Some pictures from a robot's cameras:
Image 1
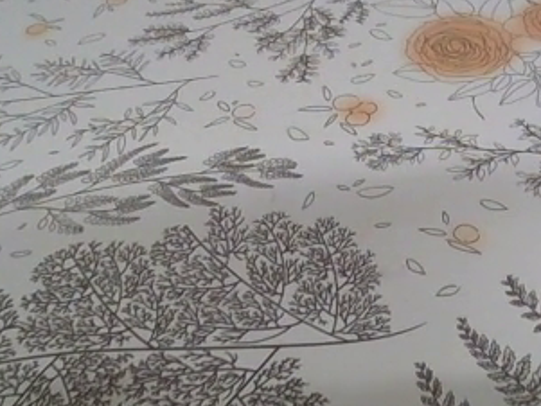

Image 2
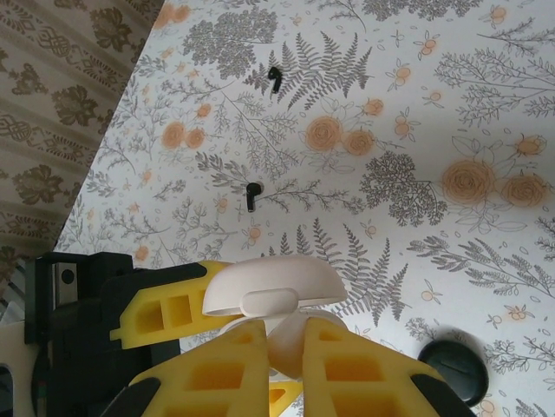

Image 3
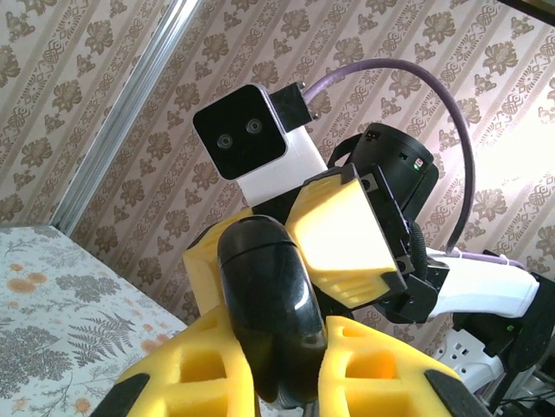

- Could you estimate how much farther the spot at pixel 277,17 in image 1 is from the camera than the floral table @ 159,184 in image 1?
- It's 6.0 cm farther away.
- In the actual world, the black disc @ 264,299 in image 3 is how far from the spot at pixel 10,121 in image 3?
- Estimated: 75.0 cm.
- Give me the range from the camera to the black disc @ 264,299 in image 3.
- About 7.3 cm from the camera.
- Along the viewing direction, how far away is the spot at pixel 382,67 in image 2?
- Depth: 35.0 cm.
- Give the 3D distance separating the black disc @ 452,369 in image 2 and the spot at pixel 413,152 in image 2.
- About 18.6 cm, straight-line.
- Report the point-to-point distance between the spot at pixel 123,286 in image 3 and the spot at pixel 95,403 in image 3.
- Straight line: 32.0 cm.
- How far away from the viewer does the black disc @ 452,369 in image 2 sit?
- The black disc @ 452,369 in image 2 sits about 25.5 cm away.
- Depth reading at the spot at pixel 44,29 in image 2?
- About 48.6 cm from the camera.
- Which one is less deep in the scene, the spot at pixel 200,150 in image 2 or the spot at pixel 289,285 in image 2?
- the spot at pixel 289,285 in image 2
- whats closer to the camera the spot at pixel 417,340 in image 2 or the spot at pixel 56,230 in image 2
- The spot at pixel 417,340 in image 2.
